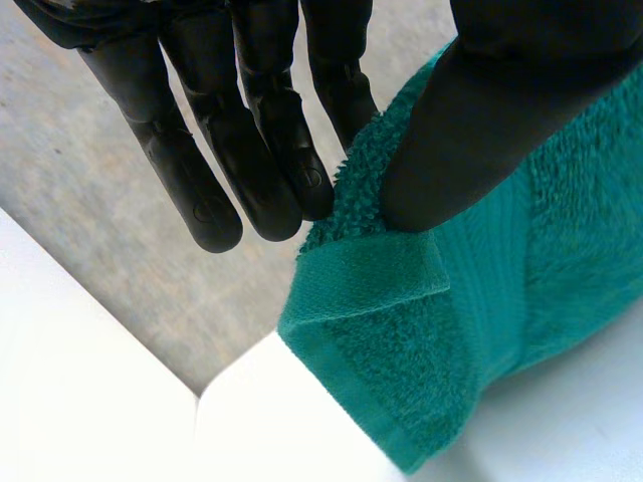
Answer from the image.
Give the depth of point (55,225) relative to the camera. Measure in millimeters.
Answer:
~639 millimeters
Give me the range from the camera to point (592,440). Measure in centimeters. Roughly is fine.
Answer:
~27 centimeters
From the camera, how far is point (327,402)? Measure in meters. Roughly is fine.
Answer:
~0.48 meters
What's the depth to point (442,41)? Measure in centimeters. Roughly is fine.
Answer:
~72 centimeters
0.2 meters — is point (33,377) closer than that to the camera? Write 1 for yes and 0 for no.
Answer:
0
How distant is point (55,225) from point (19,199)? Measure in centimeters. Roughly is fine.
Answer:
~6 centimeters
